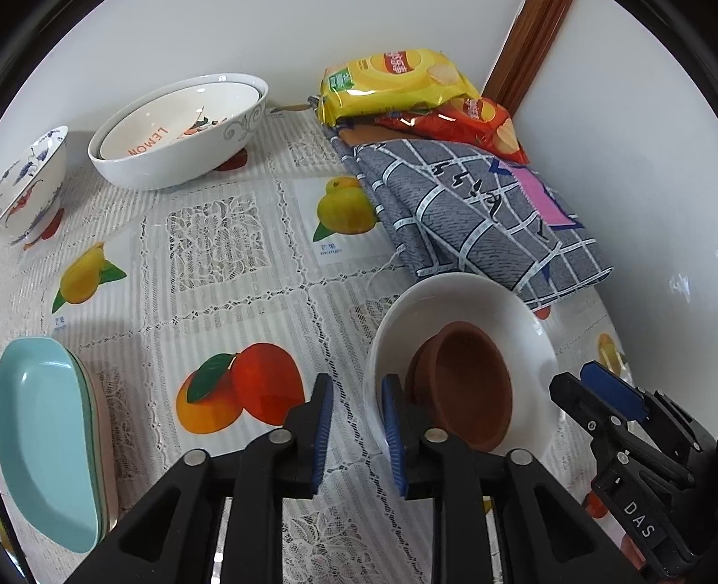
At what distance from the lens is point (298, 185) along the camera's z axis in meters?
0.238

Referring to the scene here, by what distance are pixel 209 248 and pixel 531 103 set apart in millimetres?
576

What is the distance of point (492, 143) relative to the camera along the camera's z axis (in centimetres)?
29.1

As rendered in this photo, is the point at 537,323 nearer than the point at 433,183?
Yes

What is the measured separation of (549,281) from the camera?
0.231 meters

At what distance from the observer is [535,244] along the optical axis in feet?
0.767

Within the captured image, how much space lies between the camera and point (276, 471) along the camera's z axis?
0.064 metres

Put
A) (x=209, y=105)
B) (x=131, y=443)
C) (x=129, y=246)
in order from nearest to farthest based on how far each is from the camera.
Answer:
(x=131, y=443)
(x=129, y=246)
(x=209, y=105)

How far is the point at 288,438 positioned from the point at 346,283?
13.8 centimetres

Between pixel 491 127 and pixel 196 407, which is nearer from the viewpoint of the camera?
pixel 196 407

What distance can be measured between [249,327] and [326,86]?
0.915 feet

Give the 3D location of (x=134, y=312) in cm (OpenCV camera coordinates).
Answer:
(-16.3, 1.2, 15.6)

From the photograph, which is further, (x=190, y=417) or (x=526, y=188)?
(x=526, y=188)

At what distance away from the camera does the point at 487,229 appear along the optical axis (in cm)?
16.5

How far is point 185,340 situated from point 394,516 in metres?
0.174

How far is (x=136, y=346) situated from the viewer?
14.6cm

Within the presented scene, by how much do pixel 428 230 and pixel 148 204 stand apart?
252 millimetres

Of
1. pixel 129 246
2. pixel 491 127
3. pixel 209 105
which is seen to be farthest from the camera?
pixel 491 127

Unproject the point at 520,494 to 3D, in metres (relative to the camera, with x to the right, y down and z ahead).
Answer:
(0.041, 0.049, 0.048)

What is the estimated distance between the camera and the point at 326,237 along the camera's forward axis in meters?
0.220

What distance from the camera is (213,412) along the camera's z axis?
0.464 feet

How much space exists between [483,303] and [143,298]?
23.2 cm

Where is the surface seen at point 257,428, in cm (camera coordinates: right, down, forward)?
(-5.9, 7.9, 14.3)
